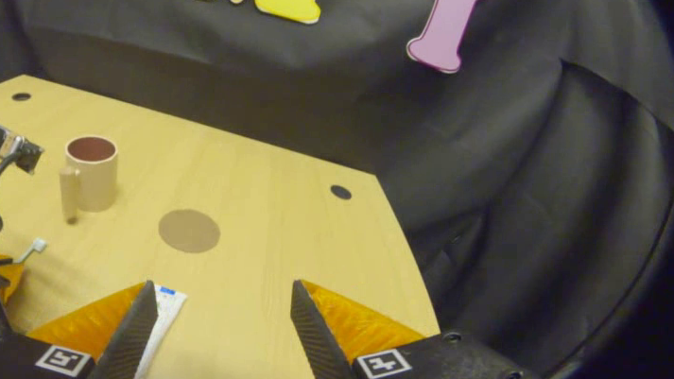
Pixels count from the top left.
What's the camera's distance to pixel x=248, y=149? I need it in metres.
around 0.680 meters
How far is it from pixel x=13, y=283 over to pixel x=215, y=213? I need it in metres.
around 0.331 meters
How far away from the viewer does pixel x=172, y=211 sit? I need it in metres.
around 0.414 meters
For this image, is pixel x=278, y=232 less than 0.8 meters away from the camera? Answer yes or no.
yes
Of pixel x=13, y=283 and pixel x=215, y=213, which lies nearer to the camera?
pixel x=13, y=283
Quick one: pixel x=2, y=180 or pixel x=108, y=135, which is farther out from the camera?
pixel x=108, y=135
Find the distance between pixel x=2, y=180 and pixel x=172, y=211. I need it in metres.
around 0.300 meters
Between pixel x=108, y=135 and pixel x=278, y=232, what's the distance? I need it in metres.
around 0.412 meters
